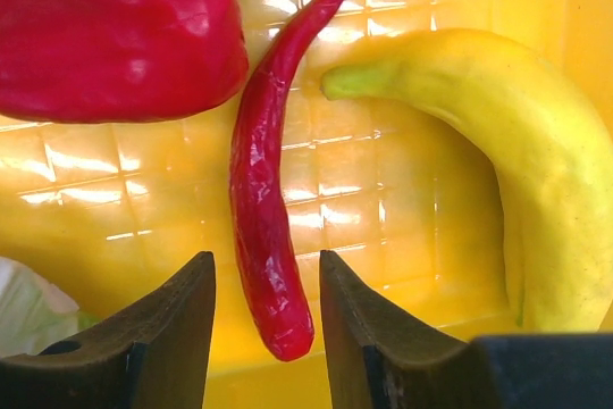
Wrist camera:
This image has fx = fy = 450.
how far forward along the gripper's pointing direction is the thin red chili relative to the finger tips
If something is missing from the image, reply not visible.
approx. 0.027m
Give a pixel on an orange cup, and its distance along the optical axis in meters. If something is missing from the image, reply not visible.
not visible
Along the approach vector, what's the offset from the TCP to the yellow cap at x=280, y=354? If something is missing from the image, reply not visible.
not visible
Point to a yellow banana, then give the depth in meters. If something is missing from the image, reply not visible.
x=537, y=155, 0.138m
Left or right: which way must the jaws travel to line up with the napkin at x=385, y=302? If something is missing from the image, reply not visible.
not visible
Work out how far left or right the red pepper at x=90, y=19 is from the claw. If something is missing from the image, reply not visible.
0.043m to the left
